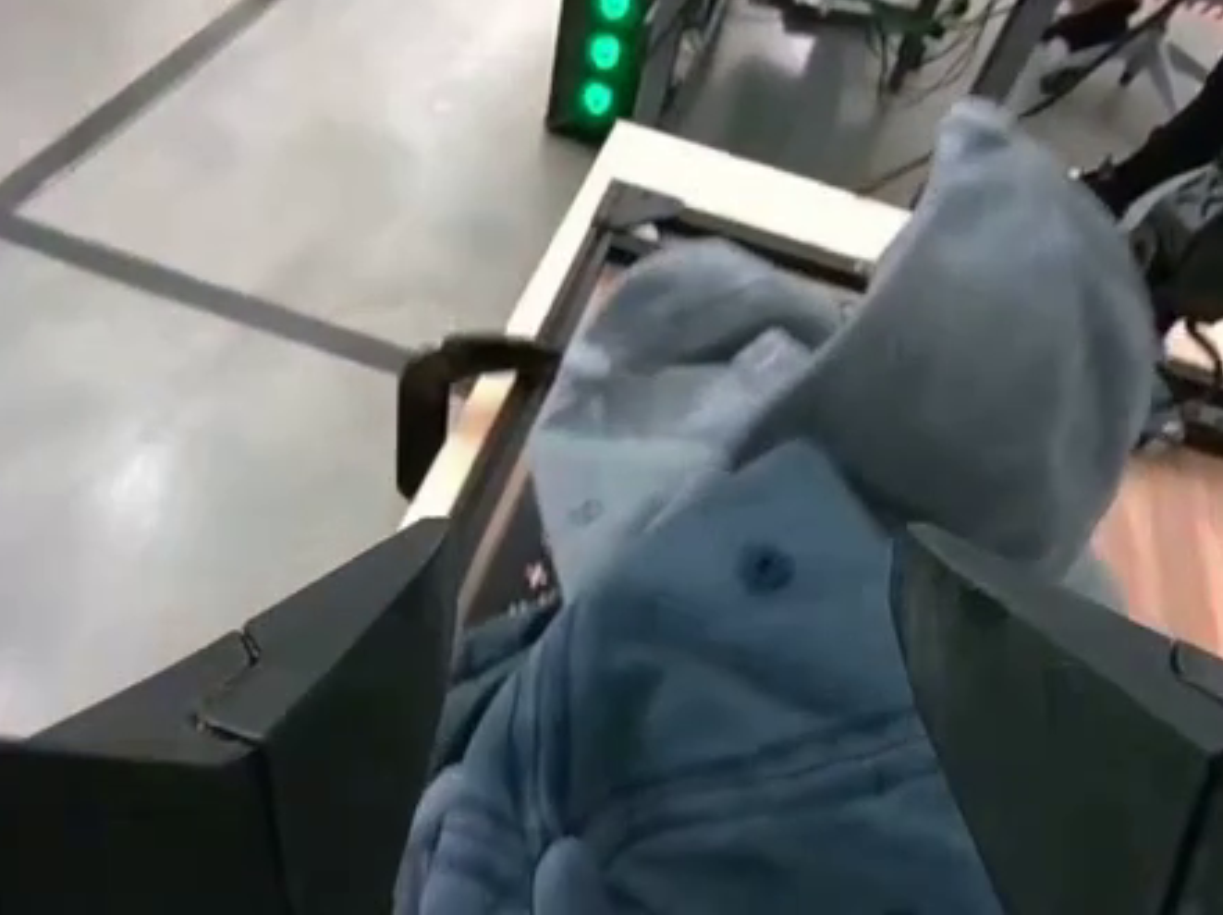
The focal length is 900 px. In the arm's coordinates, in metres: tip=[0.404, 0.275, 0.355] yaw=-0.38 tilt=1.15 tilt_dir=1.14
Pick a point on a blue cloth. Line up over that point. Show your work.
Blue cloth: at (783, 433)
Where the gripper would land: (608, 829)
Gap right in the image ≈ 0.032 m
Gap up in the image ≈ 0.068 m
Image right, in the arm's axes = (cos(yaw), sin(yaw)) = (cos(-0.38), sin(-0.38)) = (0.929, -0.371)
Image up, in the arm's axes = (-sin(yaw), cos(yaw)) = (0.371, 0.929)
Move = gap right × image right + gap up × image up = 0.032 × (0.929, -0.371) + 0.068 × (0.371, 0.929) = (0.055, 0.051) m
New position = tip + move = (0.404, 0.275) + (0.055, 0.051) = (0.459, 0.326) m
Distance to move = √(0.055² + 0.051²) = 0.075 m
Lined up before moving (within 0.02 m)? 0.075 ≥ 0.02, so no
